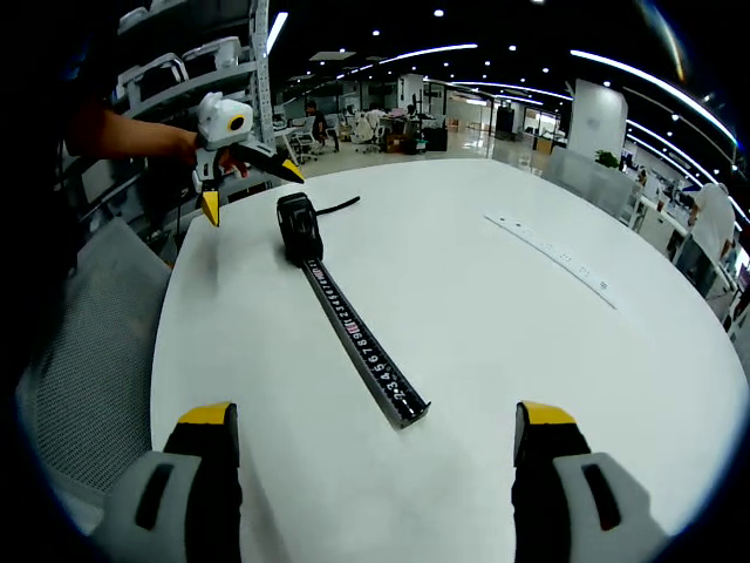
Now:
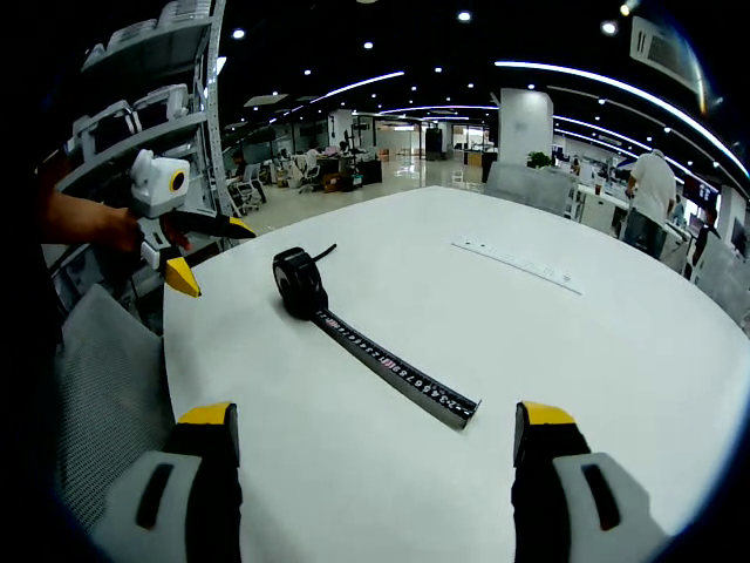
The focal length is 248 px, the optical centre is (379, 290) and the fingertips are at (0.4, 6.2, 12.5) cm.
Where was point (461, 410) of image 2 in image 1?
[406, 406]
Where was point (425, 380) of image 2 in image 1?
[382, 357]
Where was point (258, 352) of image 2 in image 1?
[243, 289]
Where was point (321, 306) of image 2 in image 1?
[315, 255]
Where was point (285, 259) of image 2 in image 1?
[284, 203]
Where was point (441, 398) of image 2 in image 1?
[390, 383]
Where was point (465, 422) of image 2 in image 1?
[407, 422]
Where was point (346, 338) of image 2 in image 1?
[323, 291]
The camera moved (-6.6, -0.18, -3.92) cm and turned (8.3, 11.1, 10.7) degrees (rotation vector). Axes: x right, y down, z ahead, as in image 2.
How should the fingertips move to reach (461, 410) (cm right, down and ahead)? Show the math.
Match in image 1: (406, 406)
Lens distortion: too large to triangulate
Depth by eye ≈ 19.2 cm
Right of the camera ≈ 7.2 cm
Down from the camera ≈ 10.6 cm
From the fingertips = (right, down, depth) - fingertips = (7.2, 10.6, 19.2) - (0.4, 6.2, 12.5) = (6.8, 4.4, 6.7) cm
Would closing now pinch that exact spot? no
